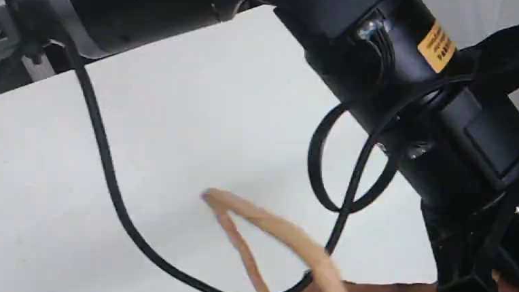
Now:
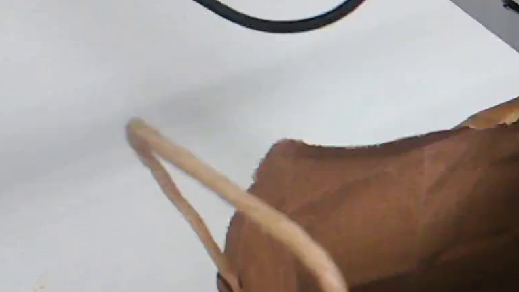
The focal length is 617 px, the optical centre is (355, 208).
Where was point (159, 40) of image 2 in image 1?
[184, 147]
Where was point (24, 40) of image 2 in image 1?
[67, 154]
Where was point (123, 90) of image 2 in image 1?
[154, 199]
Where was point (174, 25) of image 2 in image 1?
[198, 131]
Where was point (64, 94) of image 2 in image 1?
[103, 205]
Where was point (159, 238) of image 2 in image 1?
out of view
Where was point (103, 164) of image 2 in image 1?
[138, 272]
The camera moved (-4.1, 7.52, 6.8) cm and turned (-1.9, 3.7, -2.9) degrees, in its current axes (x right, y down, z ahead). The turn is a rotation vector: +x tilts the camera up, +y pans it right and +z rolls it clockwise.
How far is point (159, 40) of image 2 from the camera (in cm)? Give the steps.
Same point in image 1: (184, 147)
Lens distortion: small
Corrected for the turn = (184, 147) rotated by (1.9, -3.7, 2.9) degrees = (143, 115)
Disparity in y = 115 - 40 = 75 px
Pixels from centre = 115 - 208 = -93 px
Depth = (focal length * move down - pixels from centre * move ahead) / disparity = (617 * 7.52 - (-93) * 6.8) / 75 = (4639.84 - (-632.4)) / 75 = 5272.24 / 75 = 70.3 cm
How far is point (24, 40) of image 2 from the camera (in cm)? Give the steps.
Same point in image 1: (67, 154)
Lens distortion: small
Corrected for the turn = (67, 154) rotated by (1.9, -3.7, 2.9) degrees = (19, 115)
Disparity in y = 115 - 40 = 75 px
Pixels from centre = 115 - 208 = -93 px
Depth = (focal length * move down - pixels from centre * move ahead) / disparity = (617 * 7.52 - (-93) * 6.8) / 75 = (4639.84 - (-632.4)) / 75 = 5272.24 / 75 = 70.3 cm
